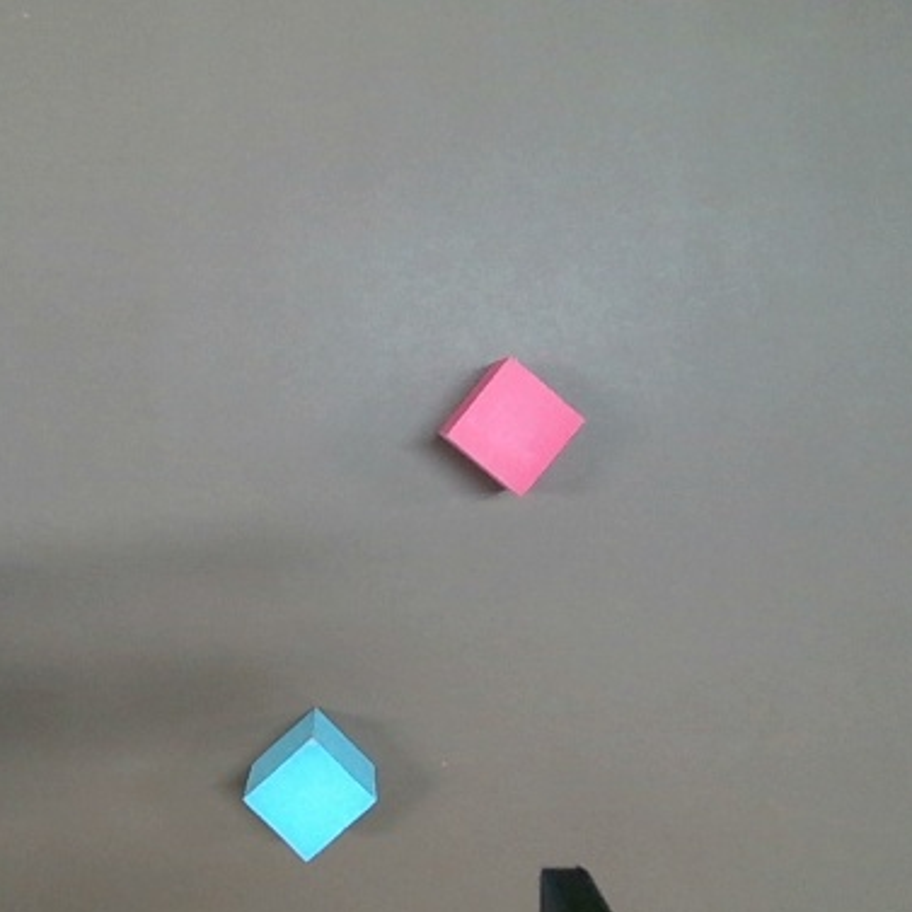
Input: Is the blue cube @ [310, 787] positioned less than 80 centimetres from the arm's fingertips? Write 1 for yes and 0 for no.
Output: 1
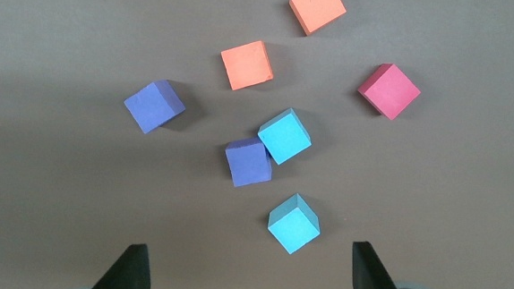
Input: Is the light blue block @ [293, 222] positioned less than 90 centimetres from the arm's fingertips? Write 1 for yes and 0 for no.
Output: 1
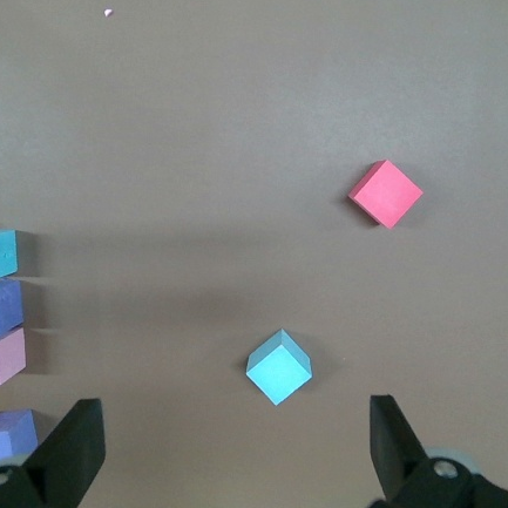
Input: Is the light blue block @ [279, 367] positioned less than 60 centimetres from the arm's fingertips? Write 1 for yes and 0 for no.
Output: 1
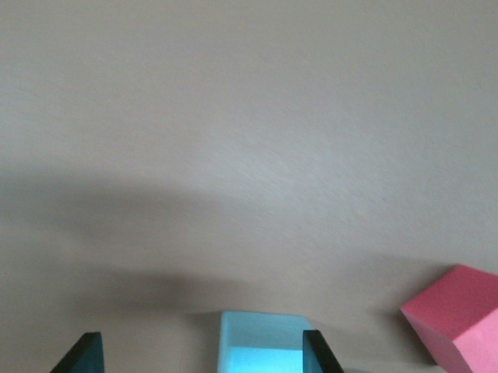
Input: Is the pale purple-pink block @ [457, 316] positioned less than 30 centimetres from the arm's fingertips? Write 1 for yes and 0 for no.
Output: 1
